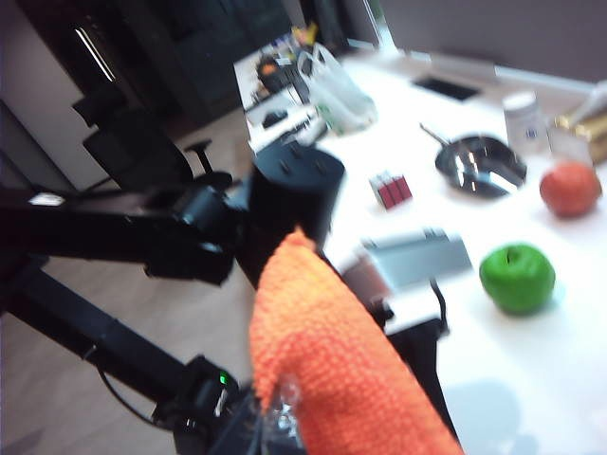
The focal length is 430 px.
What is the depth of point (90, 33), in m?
5.317
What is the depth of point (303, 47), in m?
2.449
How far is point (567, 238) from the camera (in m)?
0.581
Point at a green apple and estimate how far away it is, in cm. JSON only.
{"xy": [517, 274], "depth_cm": 48.2}
